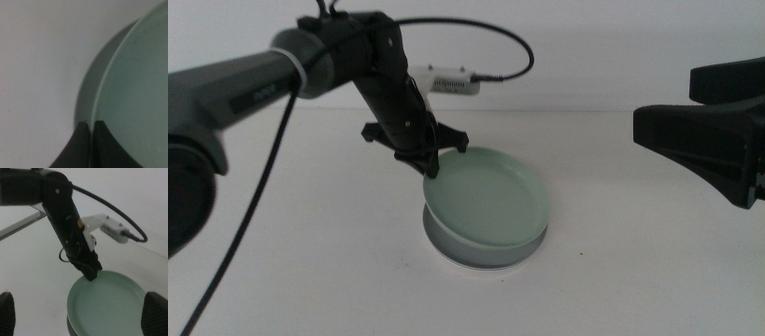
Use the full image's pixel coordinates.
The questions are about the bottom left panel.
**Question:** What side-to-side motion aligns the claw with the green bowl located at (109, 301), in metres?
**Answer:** right by 0.088 metres

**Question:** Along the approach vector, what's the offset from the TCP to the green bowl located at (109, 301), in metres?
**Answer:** 0.312 metres

